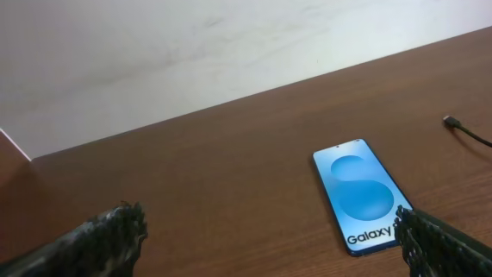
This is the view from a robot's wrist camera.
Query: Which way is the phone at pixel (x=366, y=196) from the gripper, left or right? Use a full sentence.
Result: Measured against the claw, the phone at pixel (x=366, y=196) lies right.
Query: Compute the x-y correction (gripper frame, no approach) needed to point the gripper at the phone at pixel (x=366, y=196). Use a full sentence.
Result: To center the phone at pixel (x=366, y=196) on the tool axis, the gripper moves 10 cm right and 13 cm down.
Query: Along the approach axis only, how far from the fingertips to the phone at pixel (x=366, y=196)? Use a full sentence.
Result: The axial distance from the jaws to the phone at pixel (x=366, y=196) is 16 cm.
